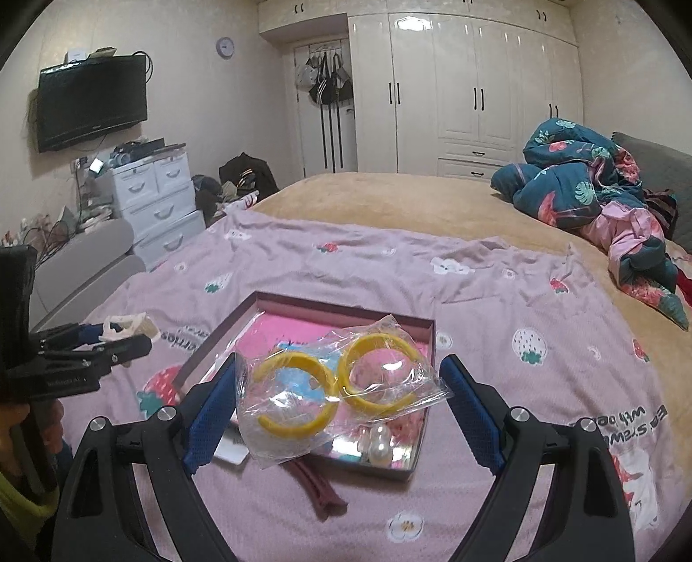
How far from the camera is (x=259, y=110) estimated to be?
2.411m

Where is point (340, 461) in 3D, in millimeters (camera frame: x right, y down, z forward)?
(-5, 168, 213)

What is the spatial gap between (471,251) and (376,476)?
521mm

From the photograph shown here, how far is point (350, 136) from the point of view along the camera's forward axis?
296.5 cm

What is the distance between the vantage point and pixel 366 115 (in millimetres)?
2286

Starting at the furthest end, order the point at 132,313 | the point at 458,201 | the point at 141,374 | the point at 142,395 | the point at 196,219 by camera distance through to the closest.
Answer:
the point at 196,219 > the point at 458,201 > the point at 132,313 > the point at 141,374 > the point at 142,395

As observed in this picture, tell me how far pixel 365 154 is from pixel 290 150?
1.217m

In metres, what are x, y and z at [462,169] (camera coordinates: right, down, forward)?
(1.119, -1.076, 2.298)

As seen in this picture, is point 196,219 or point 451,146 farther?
point 451,146

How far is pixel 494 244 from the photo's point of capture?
608 mm

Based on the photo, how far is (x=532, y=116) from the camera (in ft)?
5.791

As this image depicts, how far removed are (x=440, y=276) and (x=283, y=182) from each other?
10.129 feet

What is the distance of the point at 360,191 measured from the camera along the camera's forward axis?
47.88 inches

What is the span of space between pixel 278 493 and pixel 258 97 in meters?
3.165

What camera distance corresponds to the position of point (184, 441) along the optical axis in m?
0.060

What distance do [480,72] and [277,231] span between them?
8.149ft

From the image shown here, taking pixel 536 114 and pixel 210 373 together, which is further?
pixel 536 114

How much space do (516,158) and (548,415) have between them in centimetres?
265.1

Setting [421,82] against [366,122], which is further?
[366,122]

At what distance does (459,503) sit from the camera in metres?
0.180

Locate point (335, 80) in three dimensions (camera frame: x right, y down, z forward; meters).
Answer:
(-0.114, -2.375, 2.581)

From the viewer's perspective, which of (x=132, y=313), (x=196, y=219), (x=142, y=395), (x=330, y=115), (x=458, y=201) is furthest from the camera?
(x=330, y=115)

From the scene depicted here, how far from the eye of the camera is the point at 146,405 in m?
0.270
